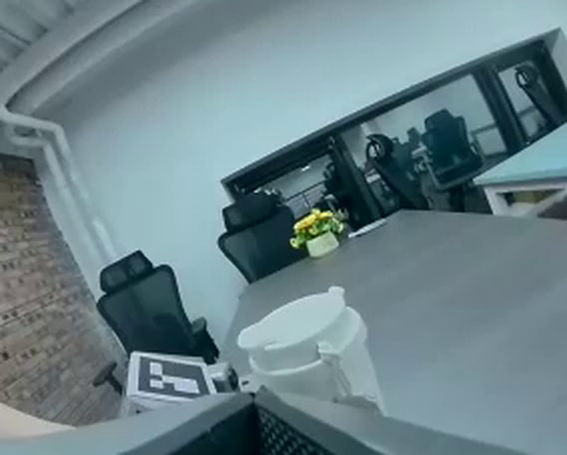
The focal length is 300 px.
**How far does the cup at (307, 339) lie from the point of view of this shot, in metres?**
0.187 metres

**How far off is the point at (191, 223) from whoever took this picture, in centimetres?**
210.4 centimetres

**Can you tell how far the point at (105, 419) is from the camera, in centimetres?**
157.8 centimetres

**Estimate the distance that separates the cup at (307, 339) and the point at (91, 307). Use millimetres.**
2450 millimetres

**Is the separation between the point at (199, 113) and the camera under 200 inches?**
Yes

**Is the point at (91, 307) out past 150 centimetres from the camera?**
Yes

